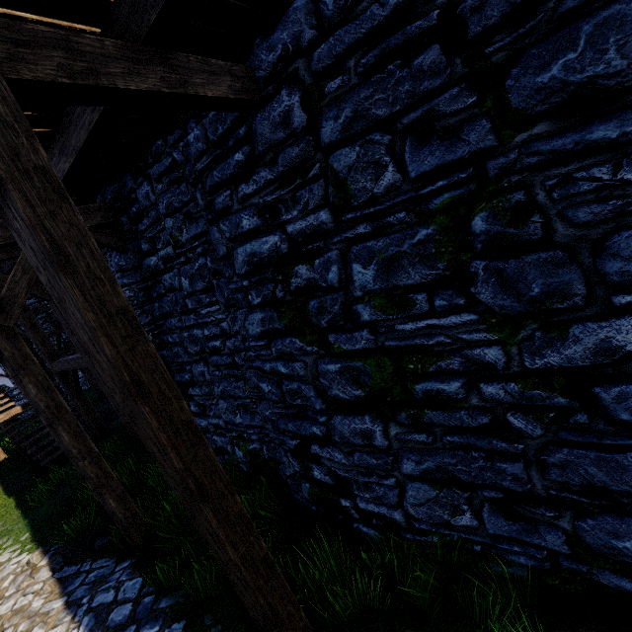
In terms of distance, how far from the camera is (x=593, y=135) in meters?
1.97

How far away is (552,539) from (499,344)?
1818 millimetres

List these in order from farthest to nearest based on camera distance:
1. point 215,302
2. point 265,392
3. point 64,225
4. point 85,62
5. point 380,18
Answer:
point 215,302, point 265,392, point 380,18, point 85,62, point 64,225

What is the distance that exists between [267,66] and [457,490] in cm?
459

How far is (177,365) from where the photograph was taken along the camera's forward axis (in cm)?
601

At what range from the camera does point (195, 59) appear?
2701 millimetres

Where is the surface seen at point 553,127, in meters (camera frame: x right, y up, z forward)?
(1.58, 1.25, 2.10)

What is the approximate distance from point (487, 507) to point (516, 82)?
3.56 metres

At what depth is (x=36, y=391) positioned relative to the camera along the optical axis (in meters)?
4.59

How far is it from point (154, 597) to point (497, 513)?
4605 mm

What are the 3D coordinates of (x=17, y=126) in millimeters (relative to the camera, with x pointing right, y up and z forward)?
(-1598, 1012, 1690)

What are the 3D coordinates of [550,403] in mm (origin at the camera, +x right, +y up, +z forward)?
(1832, -683, 2469)

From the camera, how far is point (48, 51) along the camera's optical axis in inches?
75.6

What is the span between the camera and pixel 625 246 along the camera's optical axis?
79.9 inches

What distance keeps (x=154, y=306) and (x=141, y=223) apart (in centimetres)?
148

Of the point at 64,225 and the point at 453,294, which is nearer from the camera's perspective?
the point at 64,225

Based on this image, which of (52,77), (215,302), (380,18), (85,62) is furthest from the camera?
(215,302)

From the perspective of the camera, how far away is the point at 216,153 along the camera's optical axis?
383cm

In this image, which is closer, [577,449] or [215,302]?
[577,449]

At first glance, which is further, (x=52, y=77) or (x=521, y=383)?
(x=521, y=383)

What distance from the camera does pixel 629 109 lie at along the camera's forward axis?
1.90 m

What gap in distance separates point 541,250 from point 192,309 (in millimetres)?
4704

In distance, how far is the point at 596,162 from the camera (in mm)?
2031
